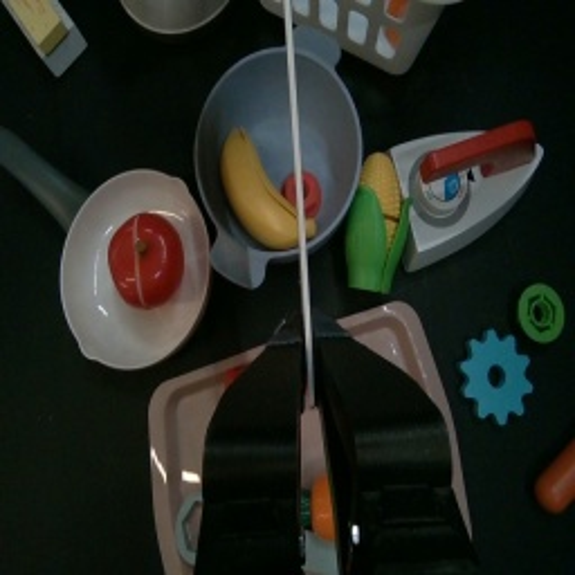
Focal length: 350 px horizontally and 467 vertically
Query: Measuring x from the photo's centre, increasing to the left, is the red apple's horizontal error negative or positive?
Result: positive
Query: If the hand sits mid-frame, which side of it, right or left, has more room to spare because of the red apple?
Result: right
